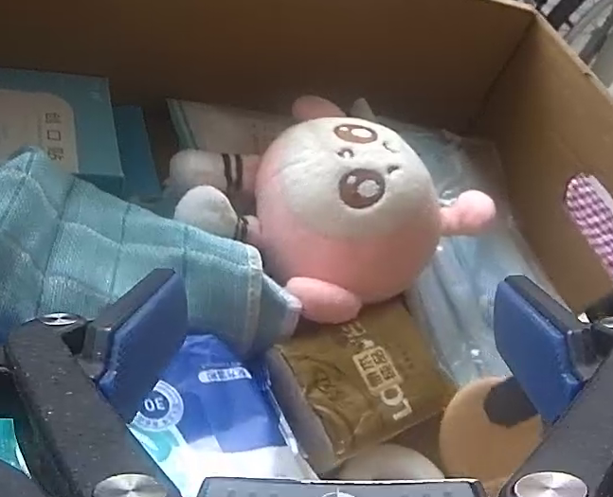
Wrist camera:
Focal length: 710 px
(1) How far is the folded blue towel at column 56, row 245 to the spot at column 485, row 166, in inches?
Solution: 10.5 inches.
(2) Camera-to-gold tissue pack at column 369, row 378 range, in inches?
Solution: 11.0 inches.
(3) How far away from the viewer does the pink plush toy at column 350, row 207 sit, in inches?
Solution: 11.3 inches.
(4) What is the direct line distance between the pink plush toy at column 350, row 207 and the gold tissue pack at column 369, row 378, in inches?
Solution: 2.7 inches.
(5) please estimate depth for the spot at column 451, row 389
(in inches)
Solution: 11.7 inches.
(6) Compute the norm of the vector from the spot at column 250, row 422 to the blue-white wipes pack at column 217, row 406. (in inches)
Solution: 0.5 inches.
